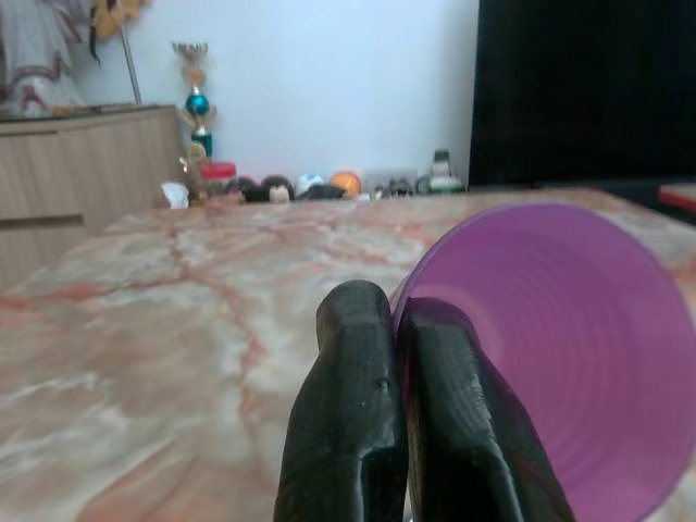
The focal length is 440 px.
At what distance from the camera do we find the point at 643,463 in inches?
4.03

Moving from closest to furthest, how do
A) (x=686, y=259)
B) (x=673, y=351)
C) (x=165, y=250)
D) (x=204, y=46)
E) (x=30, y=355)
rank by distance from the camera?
(x=673, y=351)
(x=30, y=355)
(x=686, y=259)
(x=165, y=250)
(x=204, y=46)

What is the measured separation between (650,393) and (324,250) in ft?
1.57

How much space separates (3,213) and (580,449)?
1.01 metres

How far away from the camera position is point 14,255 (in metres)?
0.85

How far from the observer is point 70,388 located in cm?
32.7

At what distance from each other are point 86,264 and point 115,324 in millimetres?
203

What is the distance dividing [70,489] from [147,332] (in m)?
0.17

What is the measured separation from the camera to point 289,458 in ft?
0.20

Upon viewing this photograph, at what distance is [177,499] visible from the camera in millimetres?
232

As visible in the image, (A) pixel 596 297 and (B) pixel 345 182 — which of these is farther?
(B) pixel 345 182

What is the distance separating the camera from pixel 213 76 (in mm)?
1250

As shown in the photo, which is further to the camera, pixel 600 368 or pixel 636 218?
pixel 636 218

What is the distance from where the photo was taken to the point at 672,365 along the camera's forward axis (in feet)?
0.35

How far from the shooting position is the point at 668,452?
0.329ft

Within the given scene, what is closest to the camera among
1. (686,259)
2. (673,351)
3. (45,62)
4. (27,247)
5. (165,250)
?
(673,351)

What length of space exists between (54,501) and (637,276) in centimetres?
29.2

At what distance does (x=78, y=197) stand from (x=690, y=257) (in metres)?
0.96

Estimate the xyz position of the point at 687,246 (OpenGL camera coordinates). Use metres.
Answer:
(0.421, 0.016, -0.535)

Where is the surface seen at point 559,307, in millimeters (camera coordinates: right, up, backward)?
(65, -15, -133)

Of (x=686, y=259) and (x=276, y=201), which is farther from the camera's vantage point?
(x=276, y=201)

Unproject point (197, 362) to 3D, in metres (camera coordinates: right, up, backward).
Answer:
(-0.121, -0.083, -0.349)

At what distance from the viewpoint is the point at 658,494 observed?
0.315 feet
